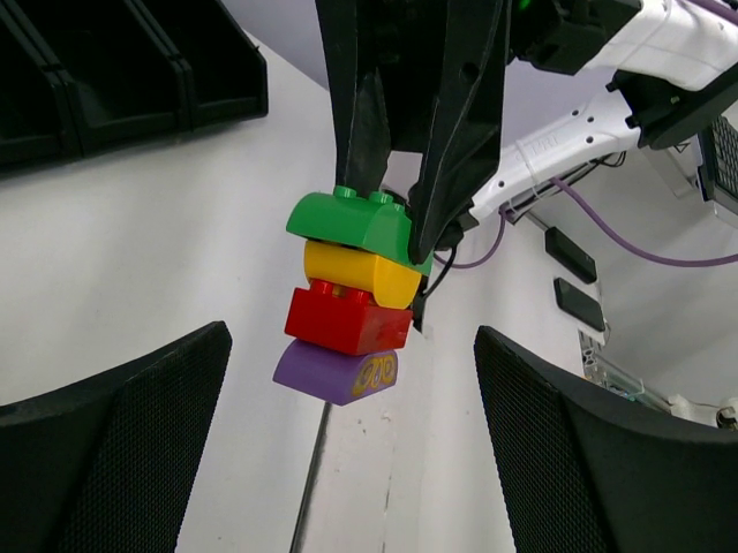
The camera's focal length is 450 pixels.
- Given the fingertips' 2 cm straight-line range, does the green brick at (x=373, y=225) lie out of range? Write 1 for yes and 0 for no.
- 1
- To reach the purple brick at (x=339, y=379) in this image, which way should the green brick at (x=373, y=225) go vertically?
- down
